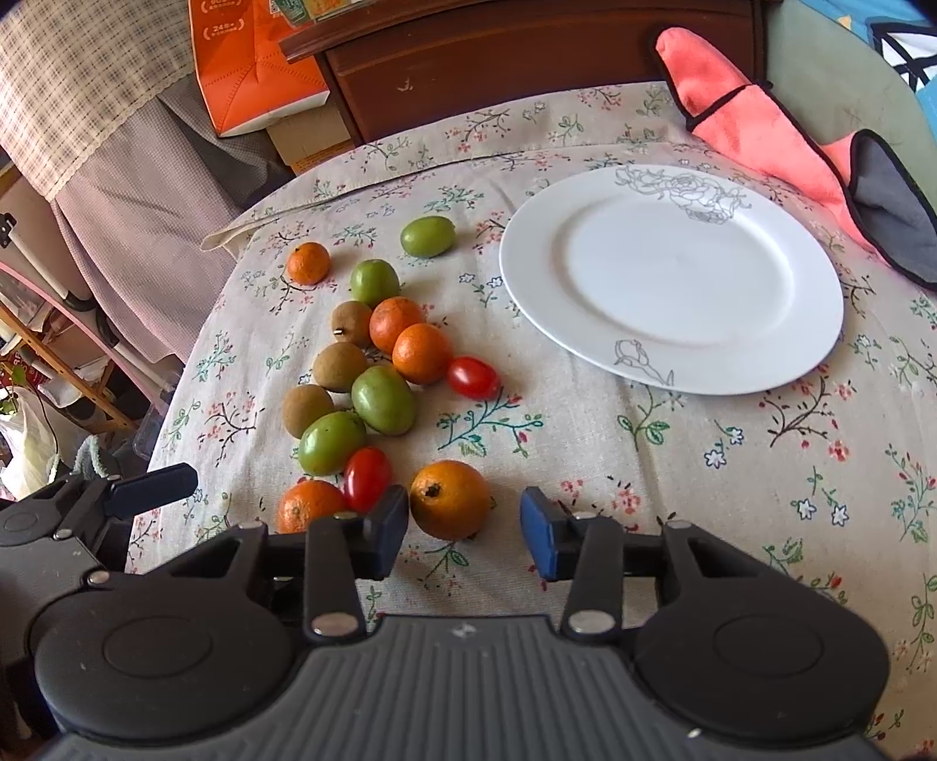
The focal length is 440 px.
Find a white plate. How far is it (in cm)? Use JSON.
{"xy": [674, 278], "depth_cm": 22.0}
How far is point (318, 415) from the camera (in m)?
0.213
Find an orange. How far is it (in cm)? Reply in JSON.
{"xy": [421, 350], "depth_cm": 21.0}
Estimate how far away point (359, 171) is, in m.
0.386
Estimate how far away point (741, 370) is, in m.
0.168
